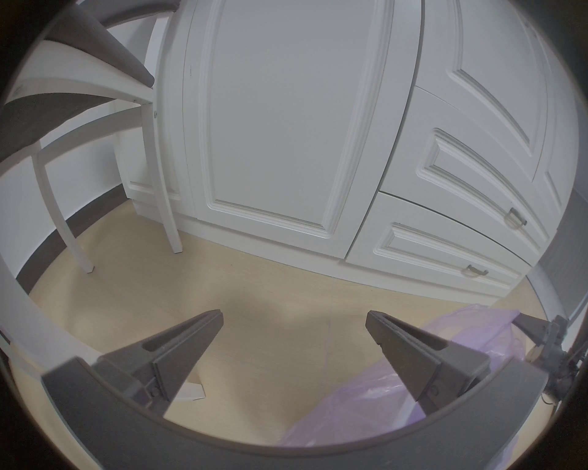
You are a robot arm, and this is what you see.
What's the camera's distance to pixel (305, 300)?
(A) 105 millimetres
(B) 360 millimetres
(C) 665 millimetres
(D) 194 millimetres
(B)
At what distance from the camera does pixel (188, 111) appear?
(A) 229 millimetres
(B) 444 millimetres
(A)
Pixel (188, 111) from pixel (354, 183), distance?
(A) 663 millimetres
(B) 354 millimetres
(B)
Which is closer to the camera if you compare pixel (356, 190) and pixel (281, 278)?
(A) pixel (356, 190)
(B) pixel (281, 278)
(A)
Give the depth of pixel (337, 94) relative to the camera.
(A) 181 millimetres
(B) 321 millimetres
(A)
